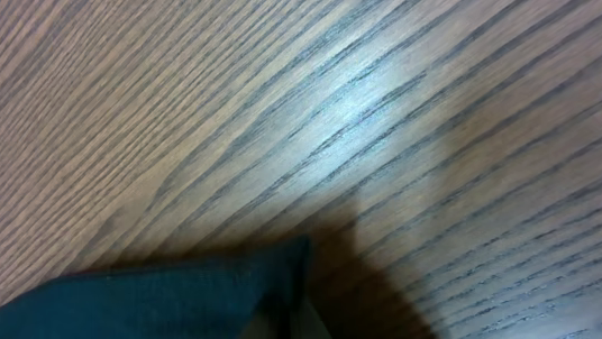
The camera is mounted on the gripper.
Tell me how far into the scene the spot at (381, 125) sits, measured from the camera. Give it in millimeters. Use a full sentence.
Measured from the camera, the spot at (381, 125) is 130 mm away.
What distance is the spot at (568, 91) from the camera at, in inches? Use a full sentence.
The spot at (568, 91) has a depth from the camera of 4.5 in.
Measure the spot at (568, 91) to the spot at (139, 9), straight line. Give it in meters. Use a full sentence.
The Euclidean distance from the spot at (568, 91) to the spot at (139, 9) measures 0.159 m.
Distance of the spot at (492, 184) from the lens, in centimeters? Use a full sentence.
In this image, the depth of the spot at (492, 184) is roughly 12.3 cm.
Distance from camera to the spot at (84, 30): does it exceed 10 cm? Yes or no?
Yes.
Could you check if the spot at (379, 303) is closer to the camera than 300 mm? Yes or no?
Yes.
